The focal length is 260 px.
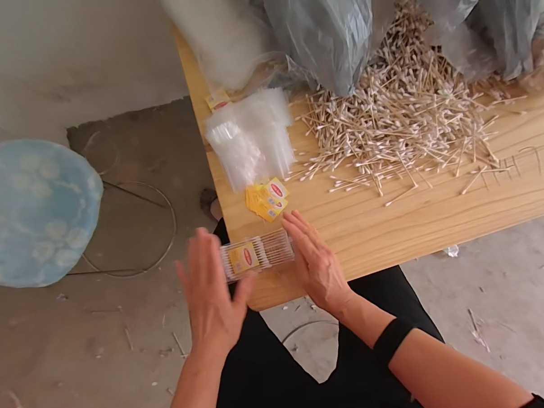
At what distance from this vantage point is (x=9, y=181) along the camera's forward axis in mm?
540

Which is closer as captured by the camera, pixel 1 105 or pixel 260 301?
pixel 260 301

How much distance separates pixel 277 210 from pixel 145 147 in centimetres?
75.6

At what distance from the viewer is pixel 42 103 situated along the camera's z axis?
2.746 feet

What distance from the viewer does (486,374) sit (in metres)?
0.250

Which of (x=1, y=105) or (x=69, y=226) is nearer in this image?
(x=69, y=226)

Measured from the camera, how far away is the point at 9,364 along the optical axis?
819mm

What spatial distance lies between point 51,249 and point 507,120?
0.919 m

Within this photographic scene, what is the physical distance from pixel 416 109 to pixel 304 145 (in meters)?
0.198

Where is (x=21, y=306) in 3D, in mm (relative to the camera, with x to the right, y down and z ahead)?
(-798, 328, 839)

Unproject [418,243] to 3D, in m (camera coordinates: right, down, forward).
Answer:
(0.252, 0.069, 0.453)

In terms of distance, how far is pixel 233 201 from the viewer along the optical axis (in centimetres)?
45.9

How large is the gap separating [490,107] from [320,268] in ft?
1.497

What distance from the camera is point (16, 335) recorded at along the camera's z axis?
0.826m

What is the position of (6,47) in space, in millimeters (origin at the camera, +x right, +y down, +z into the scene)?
(-722, -425, 715)

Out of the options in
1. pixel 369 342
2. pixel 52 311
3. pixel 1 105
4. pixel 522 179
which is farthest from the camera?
pixel 52 311

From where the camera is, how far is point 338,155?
462mm

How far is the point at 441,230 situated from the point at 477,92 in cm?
27.4

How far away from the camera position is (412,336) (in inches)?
12.03

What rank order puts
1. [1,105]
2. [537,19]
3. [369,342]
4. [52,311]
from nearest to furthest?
[369,342]
[537,19]
[1,105]
[52,311]

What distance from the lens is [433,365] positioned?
0.274 m

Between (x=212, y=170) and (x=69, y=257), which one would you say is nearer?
(x=212, y=170)

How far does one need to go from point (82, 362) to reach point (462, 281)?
1.285m
